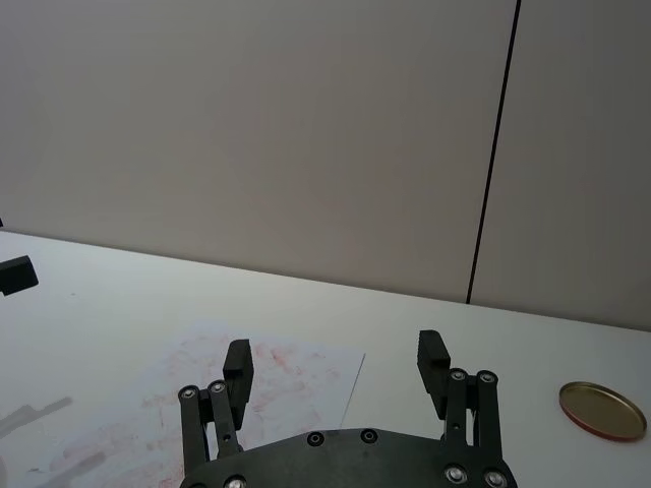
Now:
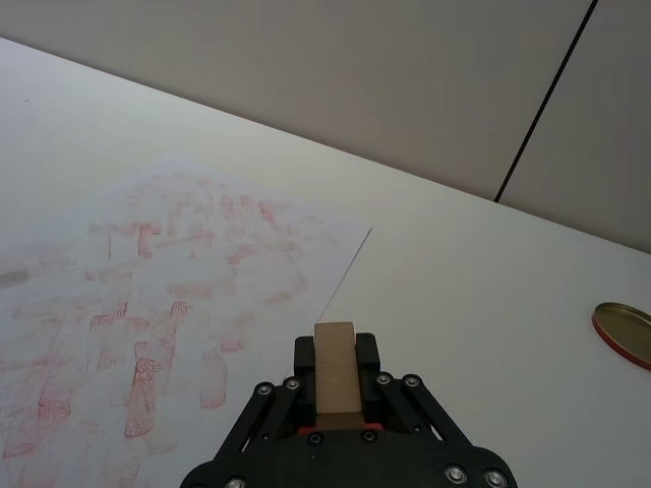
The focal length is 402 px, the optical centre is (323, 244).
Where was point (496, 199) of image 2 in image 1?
[467, 300]
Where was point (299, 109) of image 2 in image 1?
[290, 256]
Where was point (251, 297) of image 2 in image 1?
[278, 439]
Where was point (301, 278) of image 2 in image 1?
[314, 413]
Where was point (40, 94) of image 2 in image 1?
[81, 285]
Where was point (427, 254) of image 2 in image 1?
[414, 368]
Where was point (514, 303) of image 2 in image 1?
hidden
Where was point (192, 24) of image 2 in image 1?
[195, 207]
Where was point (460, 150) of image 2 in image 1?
[426, 268]
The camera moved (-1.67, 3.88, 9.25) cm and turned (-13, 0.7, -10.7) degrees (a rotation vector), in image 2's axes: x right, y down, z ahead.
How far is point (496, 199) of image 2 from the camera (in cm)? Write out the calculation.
In image 1: (467, 300)
Lens distortion: small
Without the rotation = (467, 300) rotated by (13, -0.7, 10.7) degrees = (455, 234)
Disparity in x = 455 - 496 = -41 px
Pixels from centre = 455 - 323 = 132 px
Depth = (focal length · move right - pixels from centre · move ahead) / disparity = (402 · (-1.67) - 132 · 9.25) / (-41) = (-671.34 - 1221) / (-41) = -1892.34 / (-41) = 46.2 cm
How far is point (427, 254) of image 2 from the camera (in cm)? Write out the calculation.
In image 1: (414, 368)
Lens distortion: small
Without the rotation = (414, 368) rotated by (13, -0.7, 10.7) degrees = (390, 287)
Disparity in x = 390 - 427 = -37 px
Pixels from centre = 390 - 323 = 67 px
Depth = (focal length · move right - pixels from centre · move ahead) / disparity = (402 · (-1.67) - 67 · 9.25) / (-37) = (-671.34 - 619.75) / (-37) = -1291.09 / (-37) = 34.9 cm
